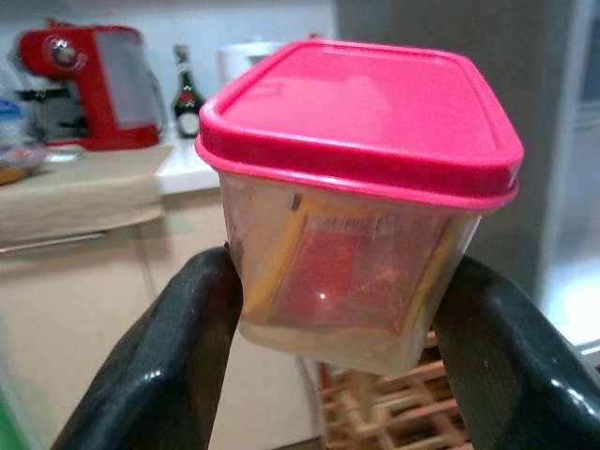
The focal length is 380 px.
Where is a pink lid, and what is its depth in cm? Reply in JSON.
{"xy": [356, 188], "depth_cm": 6.6}
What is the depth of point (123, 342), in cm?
6.3
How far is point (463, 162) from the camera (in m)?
0.062
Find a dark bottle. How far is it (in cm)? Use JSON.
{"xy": [188, 93], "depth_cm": 99.8}
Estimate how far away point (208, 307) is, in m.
0.072
